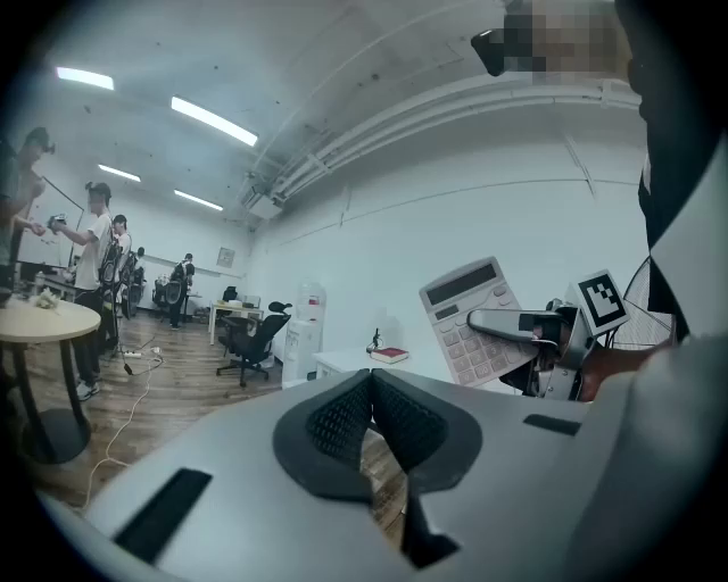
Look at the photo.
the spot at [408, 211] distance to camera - 1.56 meters.
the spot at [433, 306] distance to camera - 0.23 meters.
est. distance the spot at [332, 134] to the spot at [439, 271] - 2.34 meters.
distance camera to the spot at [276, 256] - 3.25 meters.
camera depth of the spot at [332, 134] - 1.89 meters.
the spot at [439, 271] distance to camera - 1.28 meters.
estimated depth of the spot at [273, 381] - 1.93 meters.
